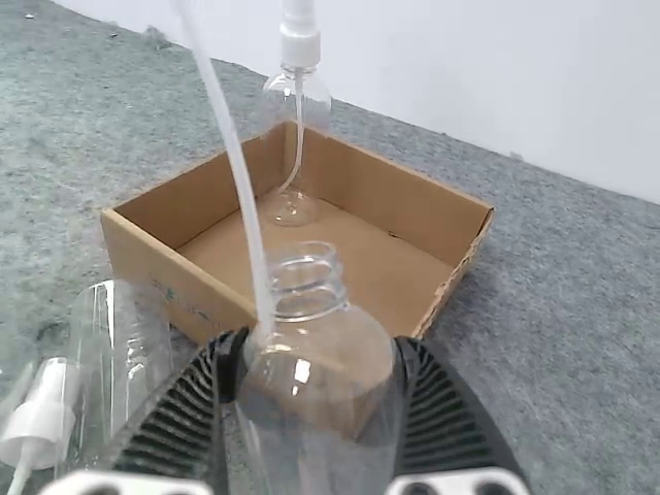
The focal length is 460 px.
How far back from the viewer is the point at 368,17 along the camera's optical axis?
428 millimetres

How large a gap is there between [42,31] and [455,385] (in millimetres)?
604

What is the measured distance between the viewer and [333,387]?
95mm

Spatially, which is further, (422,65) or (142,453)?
(422,65)

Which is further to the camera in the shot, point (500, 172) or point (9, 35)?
point (9, 35)

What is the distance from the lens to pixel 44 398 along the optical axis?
184mm

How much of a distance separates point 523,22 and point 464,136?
0.11 m

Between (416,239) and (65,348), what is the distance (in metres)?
0.21

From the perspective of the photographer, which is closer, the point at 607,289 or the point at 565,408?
the point at 565,408

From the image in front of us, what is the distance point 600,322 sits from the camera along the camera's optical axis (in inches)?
11.72

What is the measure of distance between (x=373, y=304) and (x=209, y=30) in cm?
38.7

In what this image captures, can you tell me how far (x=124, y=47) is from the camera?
50.8 centimetres

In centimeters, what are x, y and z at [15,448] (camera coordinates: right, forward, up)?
(-12.8, 18.2, -7.9)

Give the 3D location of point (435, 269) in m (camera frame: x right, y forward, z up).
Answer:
(0.063, 0.307, -0.014)

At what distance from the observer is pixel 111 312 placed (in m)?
0.25

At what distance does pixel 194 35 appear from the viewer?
514mm

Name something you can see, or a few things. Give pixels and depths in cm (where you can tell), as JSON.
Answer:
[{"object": "cardboard box", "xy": [309, 236], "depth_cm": 31.4}, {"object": "clear open-necked bottle", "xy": [309, 362]}]

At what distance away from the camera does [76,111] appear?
1.293 ft
